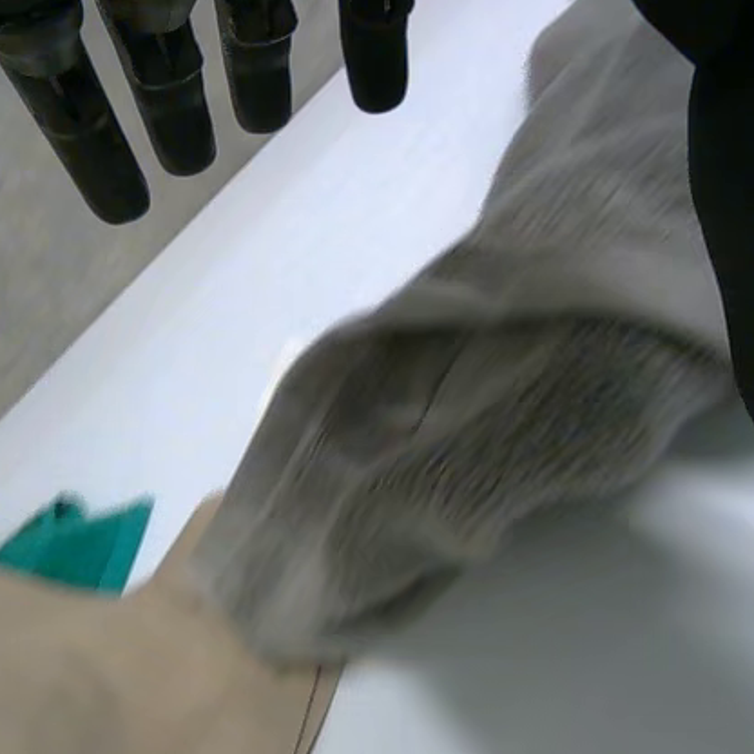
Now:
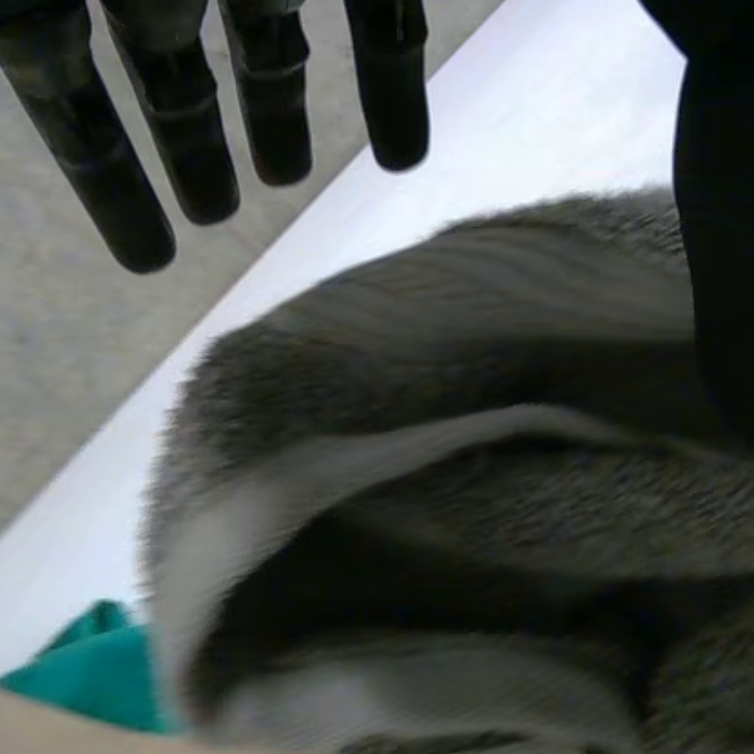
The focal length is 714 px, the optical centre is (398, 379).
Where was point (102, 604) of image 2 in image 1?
[60, 500]
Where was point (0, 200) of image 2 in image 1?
out of view
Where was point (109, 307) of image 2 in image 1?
[73, 238]
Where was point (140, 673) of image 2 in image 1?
[91, 550]
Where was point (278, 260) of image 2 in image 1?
[230, 198]
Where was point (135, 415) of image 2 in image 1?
[97, 339]
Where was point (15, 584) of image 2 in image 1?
out of view
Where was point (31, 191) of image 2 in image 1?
out of view
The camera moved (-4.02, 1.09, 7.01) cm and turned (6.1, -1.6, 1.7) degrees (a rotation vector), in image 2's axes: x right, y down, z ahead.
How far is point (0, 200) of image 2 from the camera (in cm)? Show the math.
Same point in image 1: out of view, so can't triangulate
Depth by eye ≈ 57.3 cm
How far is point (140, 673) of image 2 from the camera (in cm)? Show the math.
Same point in image 1: (91, 550)
Lens distortion: small
Corrected for the turn = (91, 550) rotated by (-6.1, 1.6, -1.7) degrees = (111, 639)
Shift in y = 639 - 673 = -34 px
Pixels from centre = 639 - 379 = 260 px
Depth = (focal length * move down - pixels from centre * move ahead) / shift = (714 * 1.09 - 260 * 7.01) / (-34) = (778.26 - 1822.6) / (-34) = -1044.34 / (-34) = 30.7 cm
